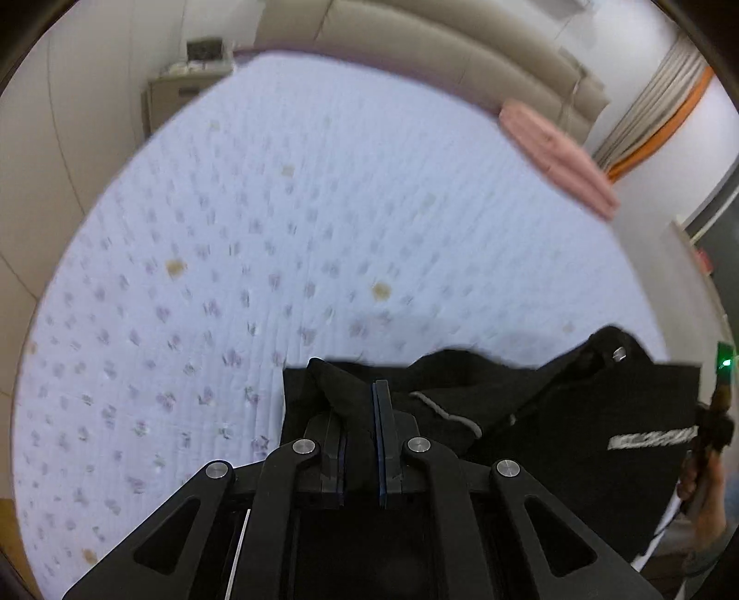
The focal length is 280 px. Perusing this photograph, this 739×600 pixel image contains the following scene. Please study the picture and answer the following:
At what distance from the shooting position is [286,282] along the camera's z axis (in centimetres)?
28.3

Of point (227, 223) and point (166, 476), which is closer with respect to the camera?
point (166, 476)

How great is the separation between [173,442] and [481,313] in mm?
370

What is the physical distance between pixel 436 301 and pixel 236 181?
0.315 metres

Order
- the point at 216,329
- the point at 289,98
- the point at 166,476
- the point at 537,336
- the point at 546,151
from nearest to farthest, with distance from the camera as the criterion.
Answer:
the point at 166,476, the point at 216,329, the point at 537,336, the point at 289,98, the point at 546,151

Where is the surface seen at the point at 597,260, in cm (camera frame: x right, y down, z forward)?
(73.0, -16.5, 66.0)

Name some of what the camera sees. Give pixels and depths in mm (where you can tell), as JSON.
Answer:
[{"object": "large black jacket", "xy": [578, 415]}, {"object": "bed", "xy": [324, 208], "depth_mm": 363}, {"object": "folded pink blanket", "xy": [554, 156], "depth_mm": 827}, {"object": "beige headboard", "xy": [439, 50]}, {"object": "nightstand", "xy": [184, 88]}]

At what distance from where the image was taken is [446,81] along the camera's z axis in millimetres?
992

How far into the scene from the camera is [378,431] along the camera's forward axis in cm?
8.6

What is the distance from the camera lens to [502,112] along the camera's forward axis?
41.98 inches

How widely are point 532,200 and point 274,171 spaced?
0.667 metres

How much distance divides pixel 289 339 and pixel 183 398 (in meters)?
0.111

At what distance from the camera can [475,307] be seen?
1.166ft

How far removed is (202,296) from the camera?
0.245 metres

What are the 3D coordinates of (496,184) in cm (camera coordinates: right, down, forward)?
(32.9, -31.8, 60.2)

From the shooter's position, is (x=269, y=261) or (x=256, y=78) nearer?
(x=269, y=261)

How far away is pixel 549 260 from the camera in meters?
0.509

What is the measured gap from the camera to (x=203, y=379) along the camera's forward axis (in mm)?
210
